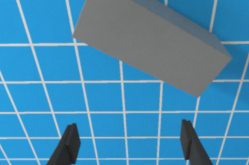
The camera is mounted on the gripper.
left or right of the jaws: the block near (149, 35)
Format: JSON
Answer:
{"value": "right"}
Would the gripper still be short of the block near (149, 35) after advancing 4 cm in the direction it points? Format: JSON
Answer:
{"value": true}
